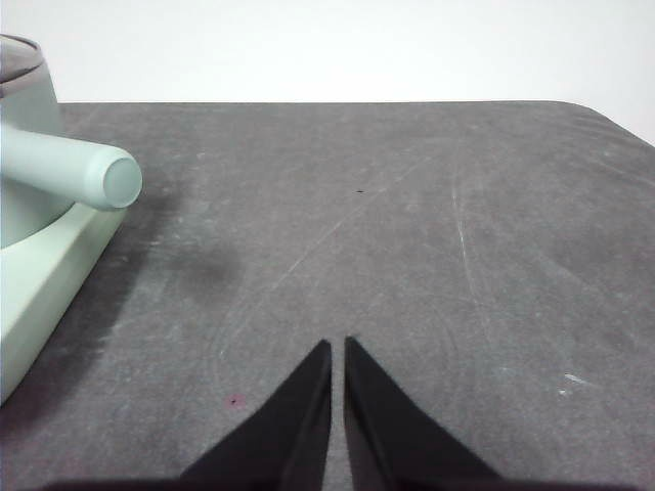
[request] The surface at 569,353 to the surface at 468,473, how far? (Unit: millimeters) Roughly is fine.
[reply] Roughly 252 millimetres
[request] I'm trying to tell which is farther from the camera, the surface at 569,353 or the surface at 116,412.
[reply] The surface at 569,353
[request] is the surface at 521,115 more distant from the lens than the surface at 25,135
[reply] Yes
[request] Estimate the camera's range to the surface at 382,59. (Unit: millimeters) Roughly is fine.
[reply] Roughly 673 millimetres
[request] What's the depth of the surface at 224,390 in this frame? (Unit: millimeters) Roughly is fine.
[reply] Roughly 255 millimetres
[request] Find the distance between the surface at 468,473 and the camera. (Unit: millimeters) Roughly is fine.
[reply] Roughly 67 millimetres
[request] The surface at 25,135 is how far from the surface at 382,59? (Unit: millimeters) Roughly is fine.
[reply] Roughly 534 millimetres
